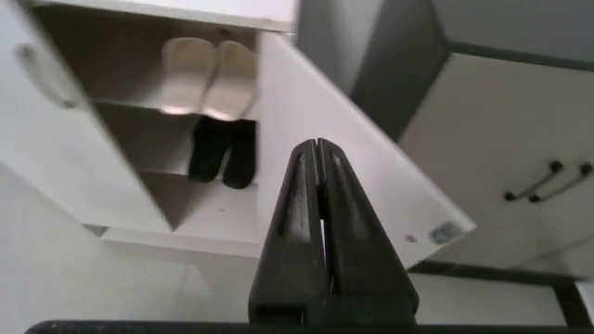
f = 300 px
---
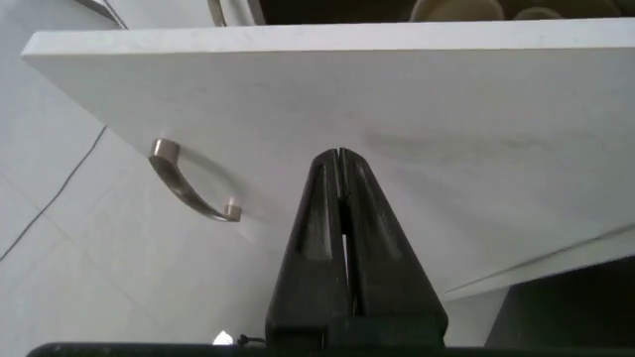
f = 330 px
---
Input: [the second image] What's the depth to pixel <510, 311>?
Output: 30.3 inches
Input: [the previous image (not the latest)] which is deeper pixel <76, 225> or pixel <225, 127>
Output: Pixel <76, 225>
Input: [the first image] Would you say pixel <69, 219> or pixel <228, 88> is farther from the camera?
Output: Pixel <69, 219>
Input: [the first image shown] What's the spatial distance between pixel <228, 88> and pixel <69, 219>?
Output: 30.8 inches
